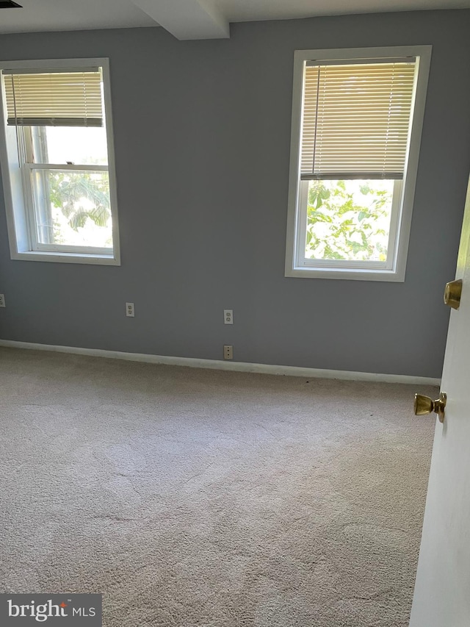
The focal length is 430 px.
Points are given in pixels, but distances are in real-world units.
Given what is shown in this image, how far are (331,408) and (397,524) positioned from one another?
1009mm

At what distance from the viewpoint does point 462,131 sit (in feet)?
8.70

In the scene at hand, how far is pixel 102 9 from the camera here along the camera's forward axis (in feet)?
8.57

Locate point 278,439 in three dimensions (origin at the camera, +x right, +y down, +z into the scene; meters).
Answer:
(0.25, 0.72, 2.47)

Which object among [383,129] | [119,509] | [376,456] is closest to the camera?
[119,509]

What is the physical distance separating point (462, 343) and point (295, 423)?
186 cm

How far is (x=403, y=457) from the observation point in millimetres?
2301

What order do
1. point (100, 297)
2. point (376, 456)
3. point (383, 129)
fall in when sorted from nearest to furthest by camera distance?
point (376, 456) → point (383, 129) → point (100, 297)

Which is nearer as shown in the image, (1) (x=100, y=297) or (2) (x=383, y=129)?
(2) (x=383, y=129)

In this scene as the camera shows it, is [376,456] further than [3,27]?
No

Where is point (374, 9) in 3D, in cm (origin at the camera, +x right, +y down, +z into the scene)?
(81, -177, 253)

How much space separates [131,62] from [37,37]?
0.74m

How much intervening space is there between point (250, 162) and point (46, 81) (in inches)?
63.6

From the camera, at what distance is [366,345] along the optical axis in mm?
3119

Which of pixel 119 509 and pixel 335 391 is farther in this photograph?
pixel 335 391

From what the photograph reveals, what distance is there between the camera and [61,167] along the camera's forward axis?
332 cm

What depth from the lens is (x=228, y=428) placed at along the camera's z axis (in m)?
2.57

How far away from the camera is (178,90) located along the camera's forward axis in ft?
9.61

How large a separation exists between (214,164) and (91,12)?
1.16 meters

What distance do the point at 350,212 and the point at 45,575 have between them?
104 inches

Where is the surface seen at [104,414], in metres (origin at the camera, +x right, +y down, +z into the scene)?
(-0.82, 0.63, 2.73)

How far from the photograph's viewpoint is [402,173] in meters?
2.81

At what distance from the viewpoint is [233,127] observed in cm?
292
